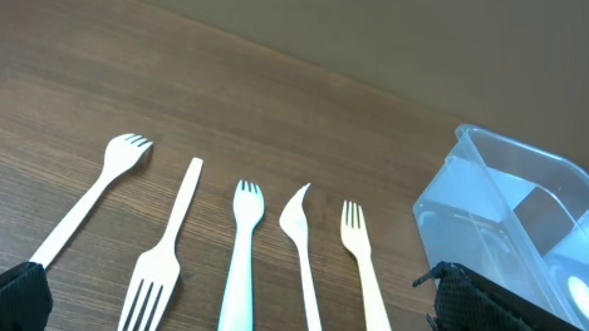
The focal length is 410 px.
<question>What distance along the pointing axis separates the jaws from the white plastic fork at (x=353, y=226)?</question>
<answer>21.8 centimetres</answer>
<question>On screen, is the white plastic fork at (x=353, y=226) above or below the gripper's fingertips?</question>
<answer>above</answer>
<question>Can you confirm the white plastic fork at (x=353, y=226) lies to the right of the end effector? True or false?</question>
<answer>true</answer>
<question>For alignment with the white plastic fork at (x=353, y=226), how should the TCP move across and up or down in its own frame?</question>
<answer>9.6 centimetres to the right, then 15.5 centimetres down</answer>
